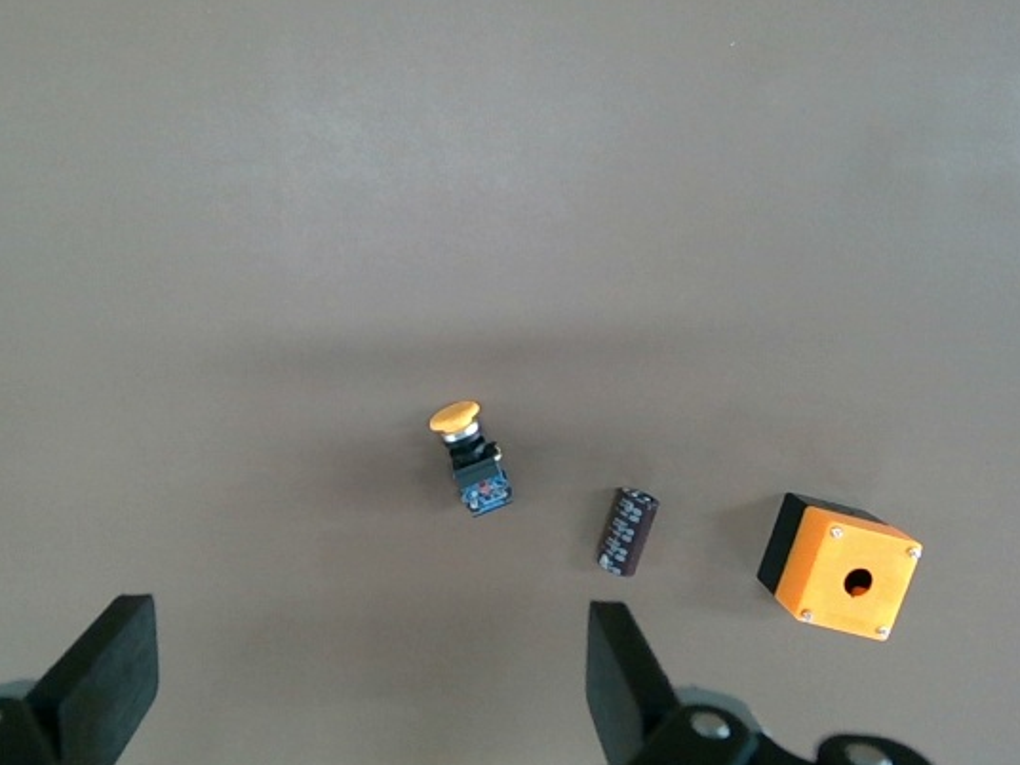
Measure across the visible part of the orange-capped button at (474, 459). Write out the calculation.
Real size: about 8.4 cm
Edges: (451, 406), (496, 509)
Apparent size = sqrt((496 - 451)^2 + (509 - 406)^2) = 112 px
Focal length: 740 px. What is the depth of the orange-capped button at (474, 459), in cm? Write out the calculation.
Depth = focal length * real size / apparent size = 740 * 8.4 / 112 = 55.5 cm
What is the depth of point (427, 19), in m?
0.516
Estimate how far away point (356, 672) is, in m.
0.596
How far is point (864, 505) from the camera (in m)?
0.575
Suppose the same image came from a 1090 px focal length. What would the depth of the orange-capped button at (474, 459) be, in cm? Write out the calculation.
Depth = focal length * real size / apparent size = 1090 * 8.4 / 112 = 81.8 cm
